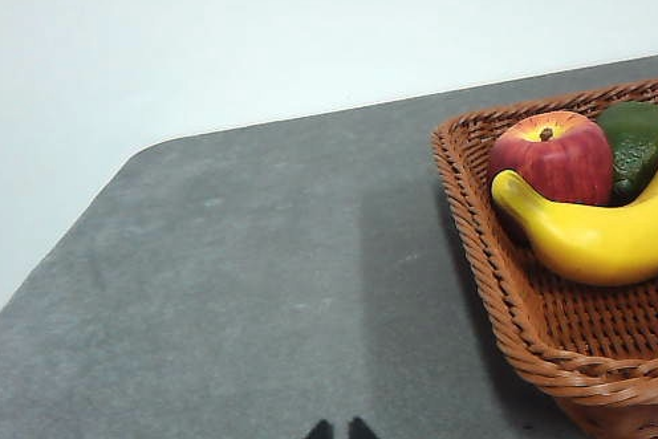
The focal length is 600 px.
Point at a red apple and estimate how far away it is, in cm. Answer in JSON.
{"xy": [560, 151], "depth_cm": 32.4}
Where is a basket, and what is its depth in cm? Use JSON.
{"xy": [625, 344], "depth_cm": 28.6}
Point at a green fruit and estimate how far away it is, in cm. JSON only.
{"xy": [640, 129], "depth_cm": 35.9}
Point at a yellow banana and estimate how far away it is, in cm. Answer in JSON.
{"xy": [589, 244], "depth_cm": 28.8}
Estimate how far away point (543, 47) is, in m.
0.674
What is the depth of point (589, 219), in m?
0.293
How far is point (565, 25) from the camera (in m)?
0.661
